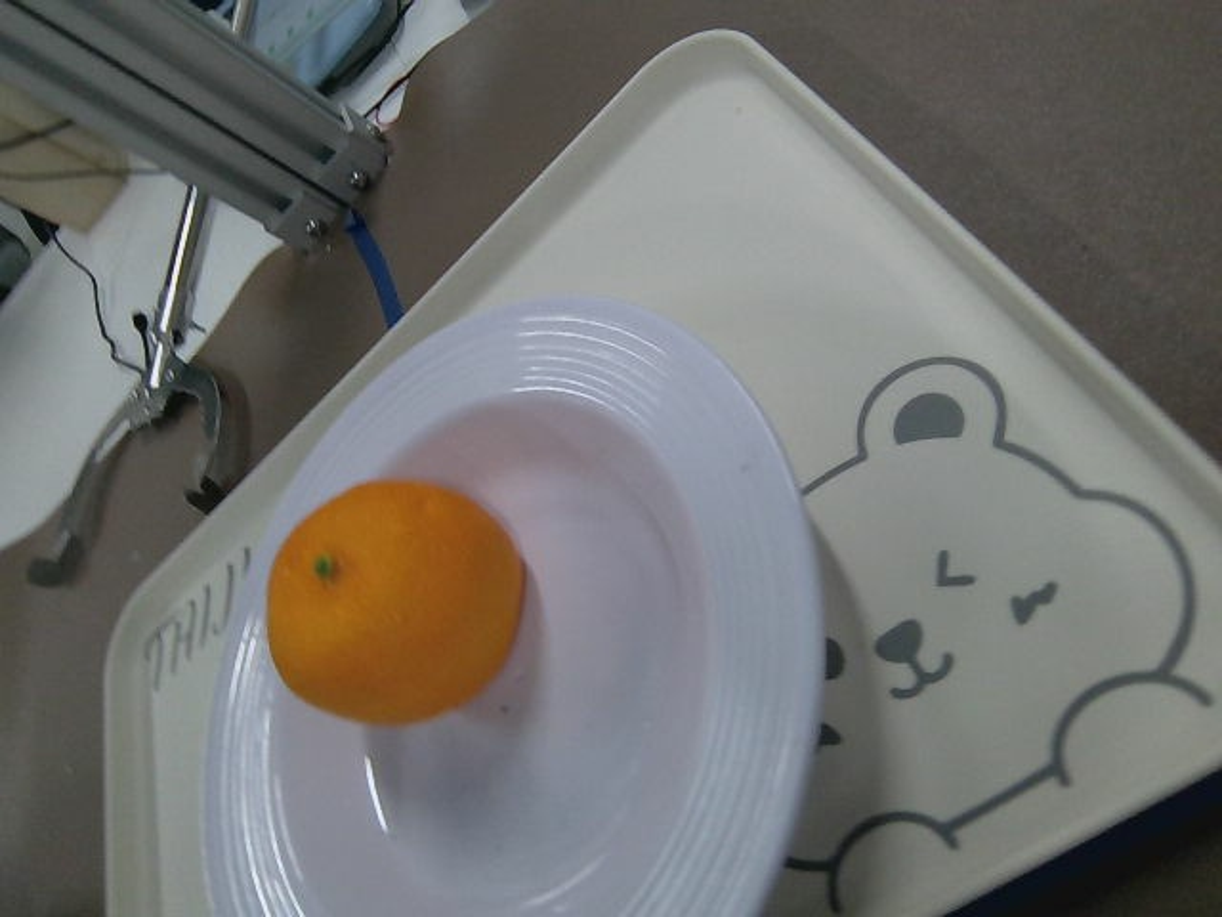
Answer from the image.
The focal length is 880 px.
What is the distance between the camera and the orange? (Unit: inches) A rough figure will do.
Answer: 8 inches.
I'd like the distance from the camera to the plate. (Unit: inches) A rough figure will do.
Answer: I'd estimate 9 inches.
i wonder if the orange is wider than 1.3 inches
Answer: yes
